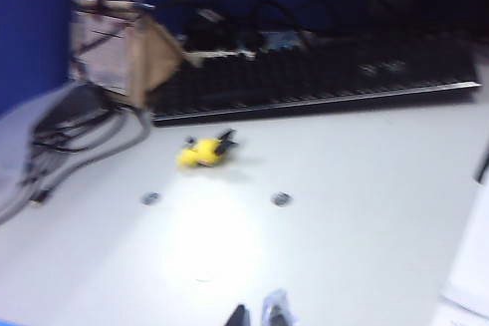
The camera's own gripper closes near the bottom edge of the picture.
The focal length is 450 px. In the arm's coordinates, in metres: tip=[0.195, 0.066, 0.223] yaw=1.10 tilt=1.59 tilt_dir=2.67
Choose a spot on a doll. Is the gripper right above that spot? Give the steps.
Doll: at (206, 152)
Going straight down, the gripper lands: below the picture
Gap right in the picture ≈ -0.142 m
Gap up in the picture ≈ 0.369 m
Picture right, in the arm's axes = (cos(yaw), sin(yaw)) = (cos(1.10), sin(1.10)) = (0.454, 0.891)
Picture up, in the arm's axes = (-sin(yaw), cos(yaw)) = (-0.891, 0.454)
Move = gap right · picture right + gap up · picture up = -0.142 · (0.454, 0.891) + 0.369 · (-0.891, 0.454) = (-0.393, 0.041) m
Goal = tip + move = (0.195, 0.066) + (-0.393, 0.041) = (-0.198, 0.107) m
Distance to move = √((-0.393)² + 0.041²) = 0.395 m
Lined up (within 0.02 m)? 0.395 ≥ 0.02, so no
